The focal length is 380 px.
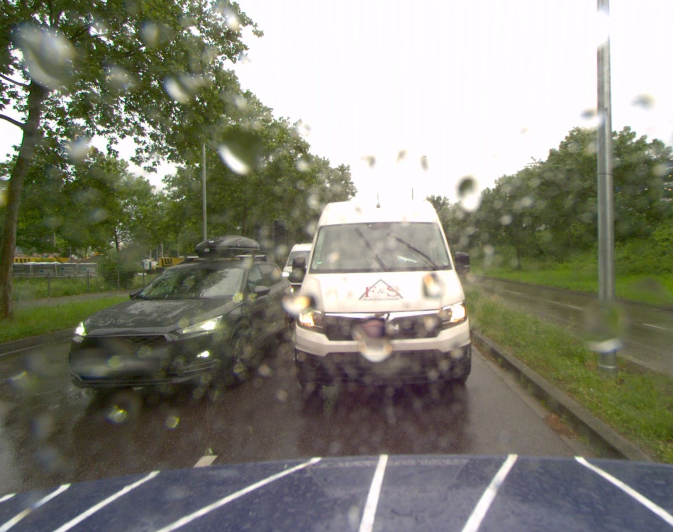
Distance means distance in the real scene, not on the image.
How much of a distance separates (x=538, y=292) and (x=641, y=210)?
24.7 ft

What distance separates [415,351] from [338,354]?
80 centimetres

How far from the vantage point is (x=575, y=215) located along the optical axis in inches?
863

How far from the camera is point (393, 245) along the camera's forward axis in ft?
19.8

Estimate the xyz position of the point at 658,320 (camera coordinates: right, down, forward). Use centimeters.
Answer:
(1194, 204, 1269)

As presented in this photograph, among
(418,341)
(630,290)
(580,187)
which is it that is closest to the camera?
(418,341)

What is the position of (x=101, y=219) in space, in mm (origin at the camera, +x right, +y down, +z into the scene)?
(-8091, -1623, 14620)

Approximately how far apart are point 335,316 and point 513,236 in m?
37.1

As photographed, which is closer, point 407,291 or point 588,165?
point 407,291

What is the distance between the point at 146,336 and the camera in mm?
4489

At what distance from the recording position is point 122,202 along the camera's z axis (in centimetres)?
1452

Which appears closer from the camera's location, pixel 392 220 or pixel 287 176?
pixel 392 220

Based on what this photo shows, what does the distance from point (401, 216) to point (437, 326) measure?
222 centimetres

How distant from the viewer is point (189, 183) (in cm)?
2349

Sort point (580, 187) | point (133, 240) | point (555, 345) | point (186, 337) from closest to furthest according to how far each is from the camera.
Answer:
point (186, 337)
point (555, 345)
point (580, 187)
point (133, 240)

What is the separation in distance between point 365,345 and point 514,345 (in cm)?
328

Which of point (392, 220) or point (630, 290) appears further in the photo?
point (630, 290)

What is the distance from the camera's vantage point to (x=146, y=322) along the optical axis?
4.93m

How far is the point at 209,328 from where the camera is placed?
15.4ft

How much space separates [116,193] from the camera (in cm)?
1392

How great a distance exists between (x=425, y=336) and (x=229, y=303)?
3.52 m

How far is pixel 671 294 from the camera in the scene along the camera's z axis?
1346 cm

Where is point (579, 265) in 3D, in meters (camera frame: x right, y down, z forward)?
(20.50, -0.02, 29.66)
